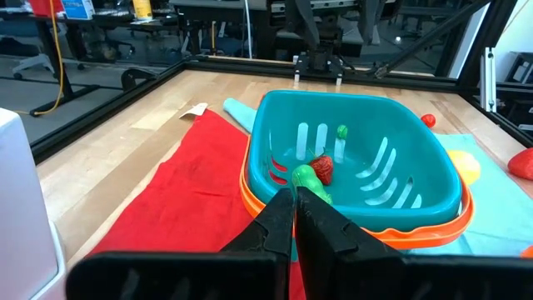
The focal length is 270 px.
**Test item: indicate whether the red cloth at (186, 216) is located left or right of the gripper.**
left

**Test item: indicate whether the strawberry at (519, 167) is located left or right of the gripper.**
right

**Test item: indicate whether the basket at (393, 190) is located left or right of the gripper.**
right

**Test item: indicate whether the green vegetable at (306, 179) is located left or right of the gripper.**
right

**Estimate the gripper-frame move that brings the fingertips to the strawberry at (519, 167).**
32.7 cm right, 8.7 cm down, 23.7 cm forward

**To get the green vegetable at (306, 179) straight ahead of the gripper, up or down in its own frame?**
down

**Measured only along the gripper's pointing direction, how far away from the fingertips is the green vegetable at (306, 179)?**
approximately 16.5 cm

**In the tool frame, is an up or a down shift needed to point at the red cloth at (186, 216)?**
down

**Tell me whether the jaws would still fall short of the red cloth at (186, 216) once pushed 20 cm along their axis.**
nope

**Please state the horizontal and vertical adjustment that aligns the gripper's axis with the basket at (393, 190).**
12.3 cm right, 8.1 cm down

